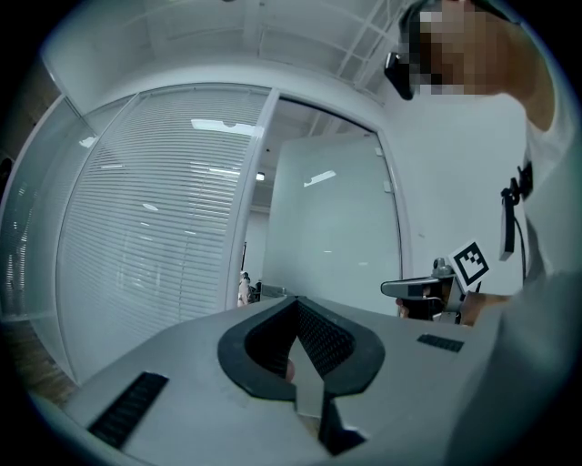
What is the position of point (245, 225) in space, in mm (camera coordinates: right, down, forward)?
(-169, -22, 495)

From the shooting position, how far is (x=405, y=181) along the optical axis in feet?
2.546

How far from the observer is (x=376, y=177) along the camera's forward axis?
0.748 m

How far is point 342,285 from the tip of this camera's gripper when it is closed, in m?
0.541

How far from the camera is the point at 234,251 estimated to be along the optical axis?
1.499 ft

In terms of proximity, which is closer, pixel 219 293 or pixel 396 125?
pixel 219 293

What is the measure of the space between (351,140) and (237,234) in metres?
0.890

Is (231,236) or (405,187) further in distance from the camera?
(405,187)

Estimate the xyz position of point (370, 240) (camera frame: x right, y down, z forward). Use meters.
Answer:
(0.406, 0.049, 0.646)

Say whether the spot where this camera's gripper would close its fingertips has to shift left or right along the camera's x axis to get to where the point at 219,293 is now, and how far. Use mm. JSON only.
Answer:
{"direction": "left", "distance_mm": 255}

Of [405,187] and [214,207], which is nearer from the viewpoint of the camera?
[214,207]

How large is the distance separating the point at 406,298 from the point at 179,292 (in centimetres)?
63.3

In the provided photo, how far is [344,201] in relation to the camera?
647mm

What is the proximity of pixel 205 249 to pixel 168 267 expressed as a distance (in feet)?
0.520

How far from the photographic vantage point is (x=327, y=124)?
2.524 ft

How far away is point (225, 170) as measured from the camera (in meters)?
0.504

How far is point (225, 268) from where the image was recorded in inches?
17.21

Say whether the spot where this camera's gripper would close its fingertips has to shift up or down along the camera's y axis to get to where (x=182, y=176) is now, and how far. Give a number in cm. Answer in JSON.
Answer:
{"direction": "up", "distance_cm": 27.9}

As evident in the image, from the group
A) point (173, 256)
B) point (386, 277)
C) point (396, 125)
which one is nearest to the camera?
point (173, 256)

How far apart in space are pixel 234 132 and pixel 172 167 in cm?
32.5

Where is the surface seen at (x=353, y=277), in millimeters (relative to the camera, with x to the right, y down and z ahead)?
(286, 213, 586)

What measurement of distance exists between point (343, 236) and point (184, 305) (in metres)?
0.706

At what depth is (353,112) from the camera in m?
0.809

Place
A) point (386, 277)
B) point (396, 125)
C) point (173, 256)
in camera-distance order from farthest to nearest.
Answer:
point (396, 125) → point (386, 277) → point (173, 256)

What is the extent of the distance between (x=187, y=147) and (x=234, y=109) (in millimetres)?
339

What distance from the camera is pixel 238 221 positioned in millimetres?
482

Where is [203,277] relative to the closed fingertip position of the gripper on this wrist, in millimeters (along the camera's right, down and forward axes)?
(-314, 107, 307)
